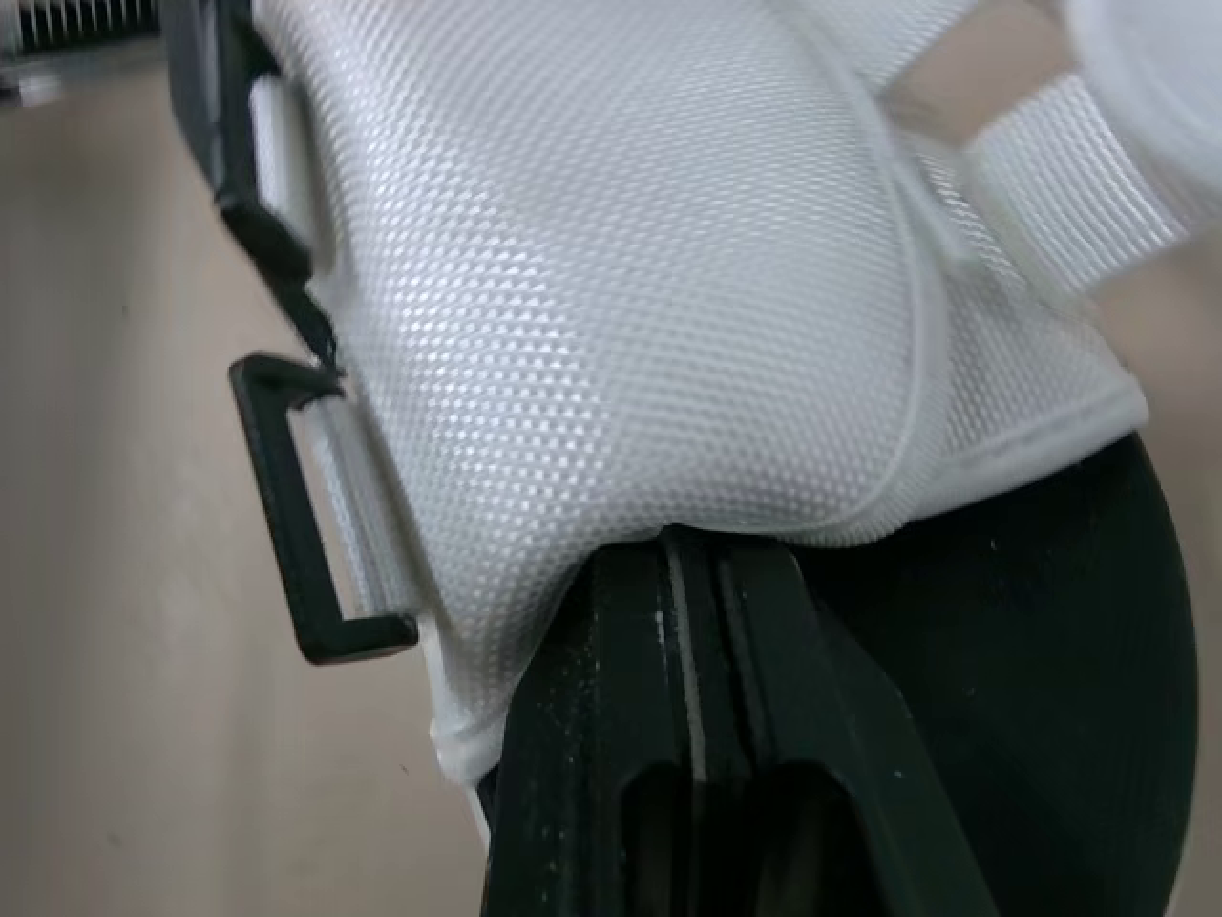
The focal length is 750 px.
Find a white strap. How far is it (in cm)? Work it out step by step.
Position in the image: (1079, 214)
Endpoints: (1017, 107), (1135, 262)
Size in the image = √((1135 − 1017)² + (262 − 107)²) = 195 px
Real size ≈ 2.6 cm
Depth = focal length × real size / size in the image = 750 × 2.6 / 195 = 10.0 cm
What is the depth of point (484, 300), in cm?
7.8
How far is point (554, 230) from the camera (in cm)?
7.8
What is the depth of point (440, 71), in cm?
8.4
